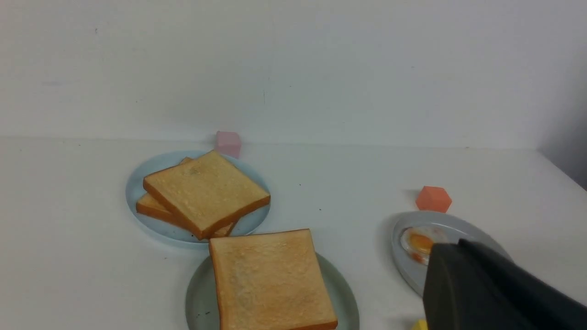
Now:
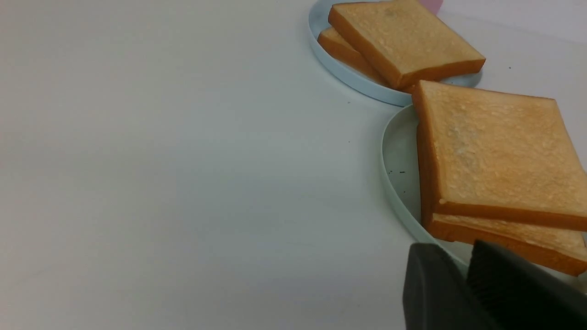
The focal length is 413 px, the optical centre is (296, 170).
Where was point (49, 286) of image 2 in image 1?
out of view
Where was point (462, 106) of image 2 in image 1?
[242, 253]
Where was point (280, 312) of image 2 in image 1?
out of view
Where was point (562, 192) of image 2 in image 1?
[310, 307]
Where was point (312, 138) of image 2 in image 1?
[134, 302]
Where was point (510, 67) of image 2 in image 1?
[300, 182]
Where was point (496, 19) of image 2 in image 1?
[291, 139]
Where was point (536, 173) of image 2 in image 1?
[292, 297]
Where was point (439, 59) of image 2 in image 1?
[232, 207]
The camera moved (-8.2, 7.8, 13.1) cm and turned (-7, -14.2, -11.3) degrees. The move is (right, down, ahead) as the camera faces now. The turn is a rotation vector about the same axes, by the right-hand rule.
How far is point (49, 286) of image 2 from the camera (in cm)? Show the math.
Match in image 1: out of view, so can't triangulate
Depth by eye ≈ 20.0 cm
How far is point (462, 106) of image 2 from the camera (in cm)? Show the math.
Match in image 1: (242, 253)
Lens distortion: small
With the camera's turn undone = (242, 253) rotated by (7, 14.2, 11.3) degrees = (334, 199)
Parallax in x = 334 - 462 = -128 px
Pixels from centre = 334 - 296 = 38 px
Depth = (focal length × move right - pixels from centre × move ahead) / parallax = (413 × (-8.2) - 38 × 13.1) / (-128) = (-3386.6 - 497.8) / (-128) = -3884.4 / (-128) = 30.3 cm
